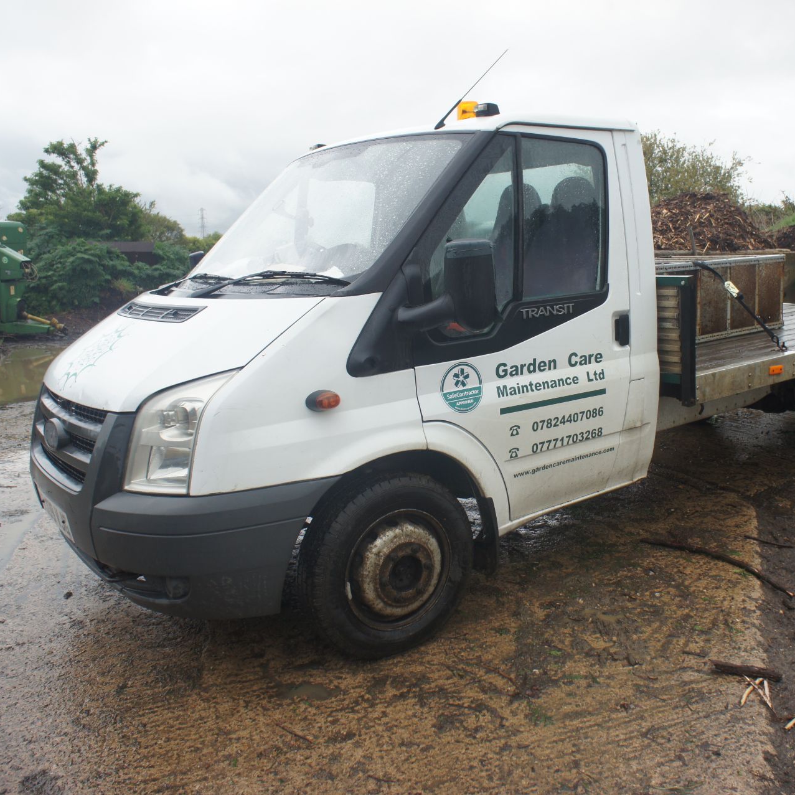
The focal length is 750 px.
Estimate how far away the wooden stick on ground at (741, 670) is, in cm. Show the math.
Edges: (713, 666), (781, 675)
Actual span ≈ 27.7 cm
Span in the image = √((781 - 713)² + (675 - 666)²) = 69 px
Distance from the camera = focal length × actual span / span in the image = 750 × 27.7 / 69 = 301.1 cm
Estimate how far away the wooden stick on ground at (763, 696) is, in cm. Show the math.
Edges: (745, 678), (778, 719)
Actual span ≈ 20.6 cm
Span in the image = √((778 - 745)² + (719 - 678)²) = 53 px
Distance from the camera = focal length × actual span / span in the image = 750 × 20.6 / 53 = 291.5 cm
